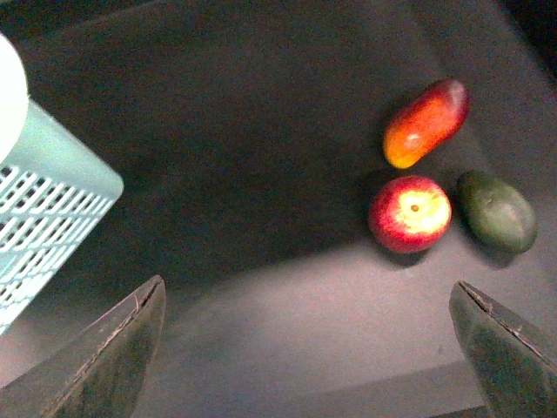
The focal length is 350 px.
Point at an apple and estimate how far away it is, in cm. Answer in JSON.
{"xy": [411, 211], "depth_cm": 33.3}
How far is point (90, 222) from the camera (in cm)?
40.9
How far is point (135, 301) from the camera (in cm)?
8.4
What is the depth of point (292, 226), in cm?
40.5
